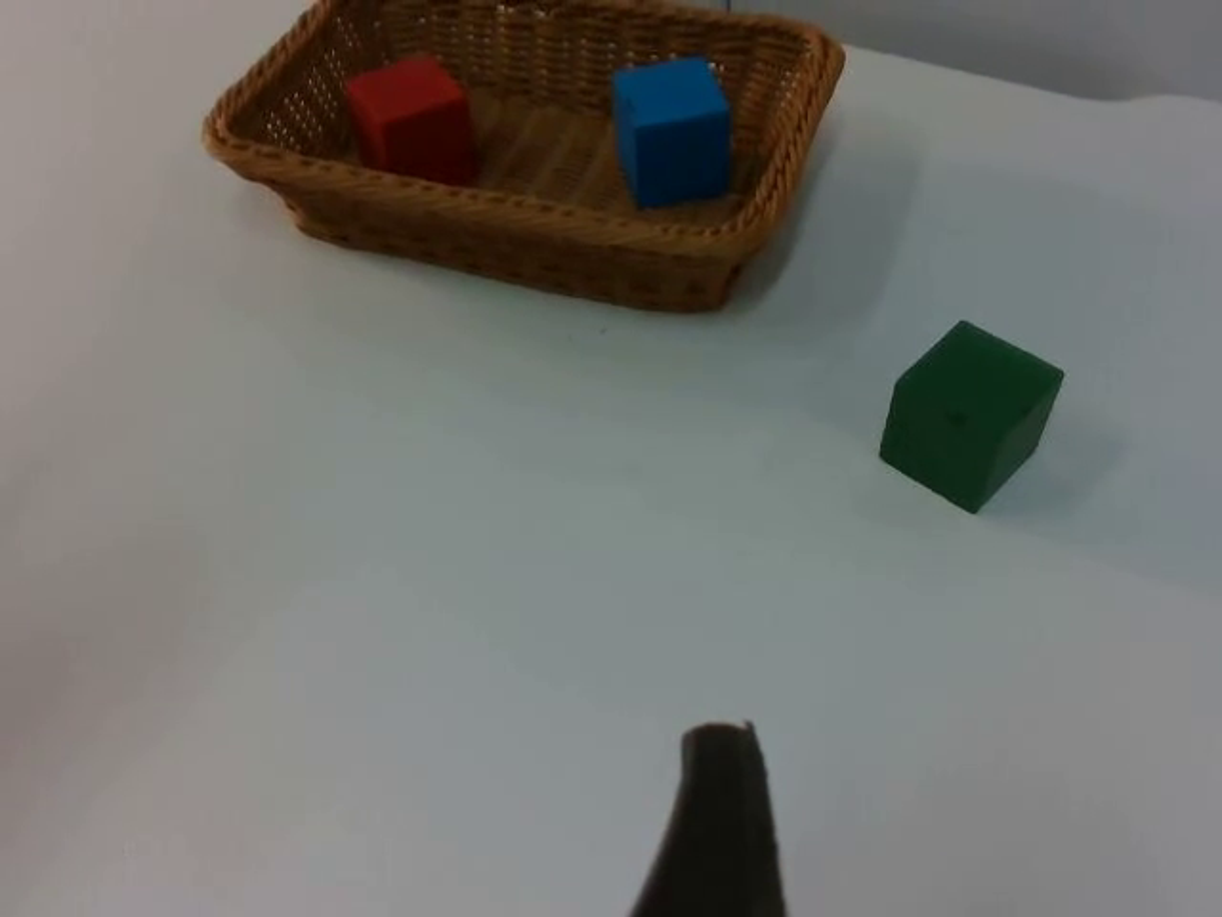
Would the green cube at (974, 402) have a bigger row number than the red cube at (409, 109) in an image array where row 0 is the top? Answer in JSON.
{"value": "yes"}
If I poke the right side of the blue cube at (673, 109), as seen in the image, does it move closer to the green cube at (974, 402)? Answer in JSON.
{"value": "no"}
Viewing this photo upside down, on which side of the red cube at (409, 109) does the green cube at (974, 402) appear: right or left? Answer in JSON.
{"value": "left"}
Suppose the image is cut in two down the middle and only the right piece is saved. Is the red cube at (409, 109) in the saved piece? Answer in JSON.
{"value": "no"}
